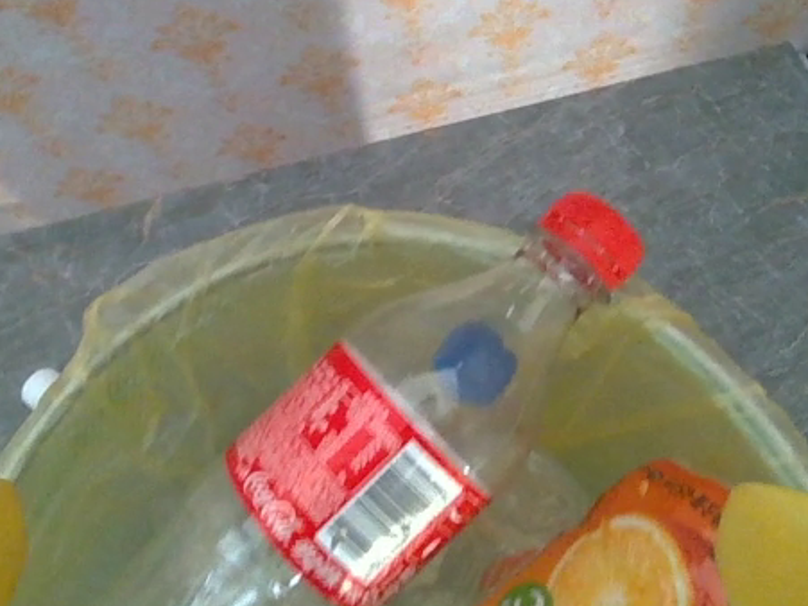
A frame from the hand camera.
Operator: If the image were mirrored left-to-right, which side would the bottle @ x=375, y=461 be on relative to the cap @ x=579, y=219, right or left?
Robot: right
Operator: Which of the bottle @ x=375, y=461 or the cap @ x=579, y=219 survives longer if the picture is cropped downward from its top?
Robot: the bottle
Operator: When pixel columns are numbered from the right, which object has the smaller column index, the bottle @ x=375, y=461 or the cap @ x=579, y=219?
Robot: the cap
